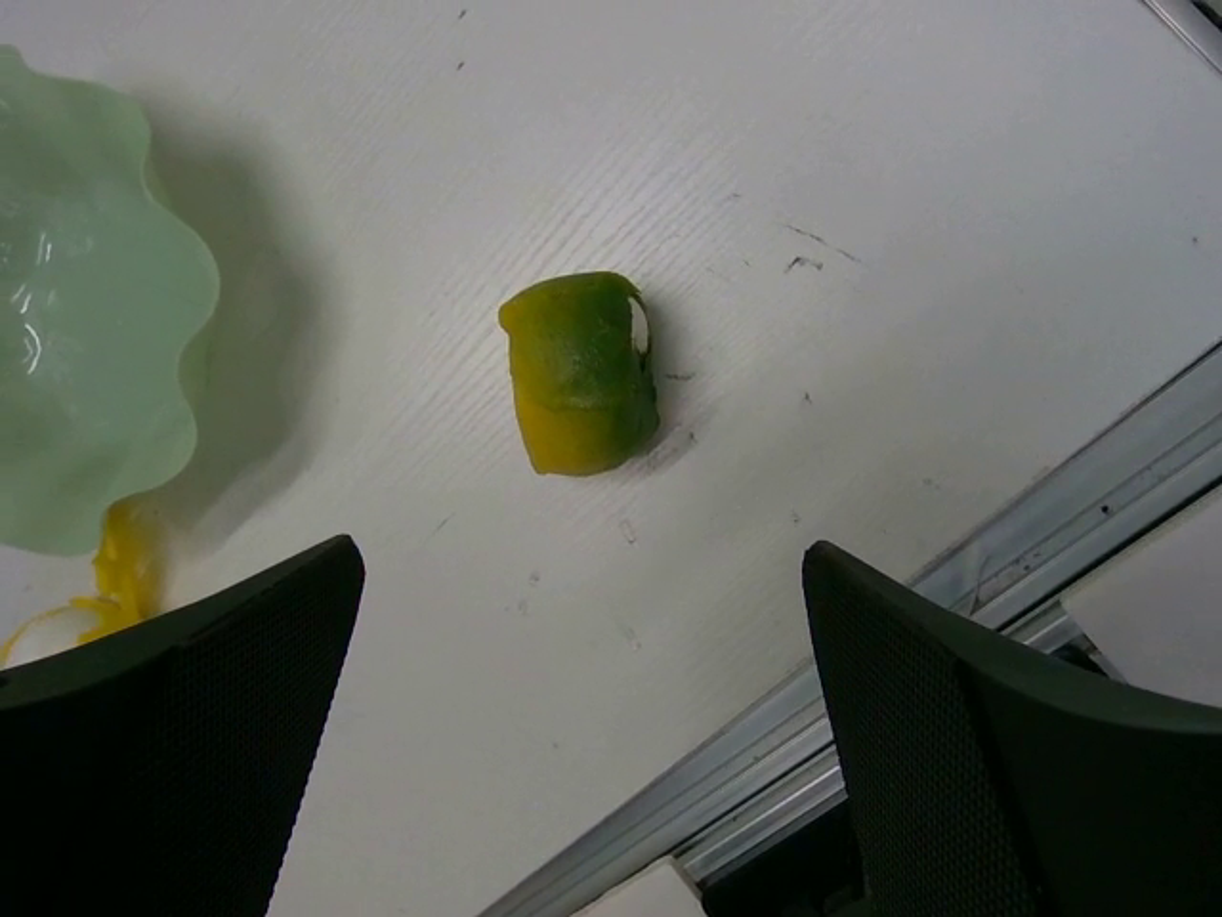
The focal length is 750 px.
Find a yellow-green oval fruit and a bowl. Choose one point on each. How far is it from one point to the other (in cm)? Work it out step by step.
Yellow-green oval fruit: at (579, 329), depth ≈ 26.9 cm
Bowl: at (107, 281), depth ≈ 39.0 cm
Offset across the image ≈ 25.9 cm
Depth offset = 39.0 - 26.9 = 12.1 cm
Straight-line distance = √(offset across the image² + depth offset²) = √(25.9² + 12.1²) = 28.6 cm
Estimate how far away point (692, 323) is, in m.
0.317
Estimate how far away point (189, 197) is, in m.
0.374
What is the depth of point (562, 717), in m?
0.354
